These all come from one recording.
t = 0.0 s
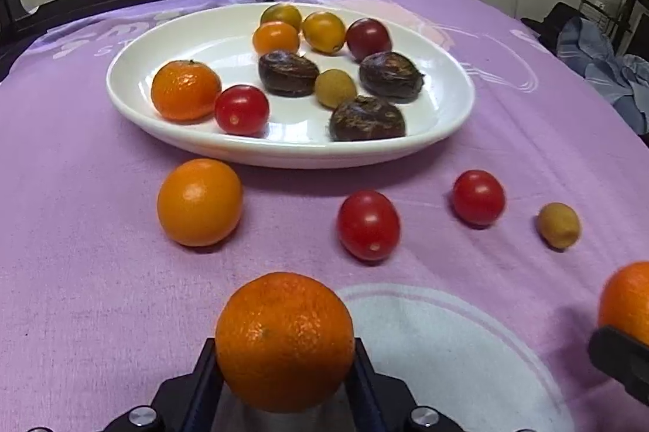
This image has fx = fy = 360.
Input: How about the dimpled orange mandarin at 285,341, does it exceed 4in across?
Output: nope
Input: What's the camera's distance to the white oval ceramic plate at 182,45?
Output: 10.3in
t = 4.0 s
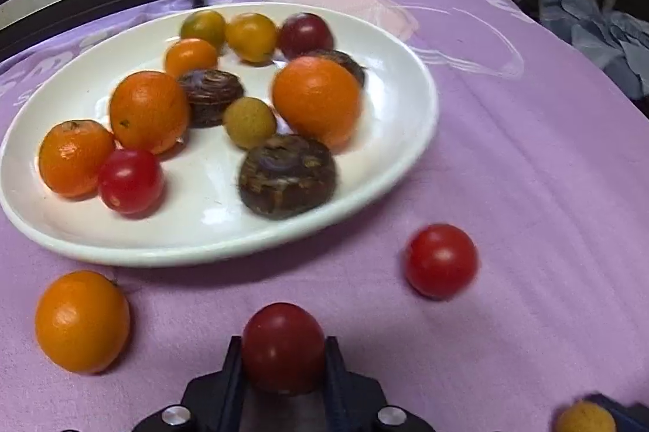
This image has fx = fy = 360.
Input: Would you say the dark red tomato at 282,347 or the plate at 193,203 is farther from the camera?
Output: the plate
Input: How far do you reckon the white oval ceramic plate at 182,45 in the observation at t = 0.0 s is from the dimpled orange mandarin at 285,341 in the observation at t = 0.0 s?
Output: 10.9in
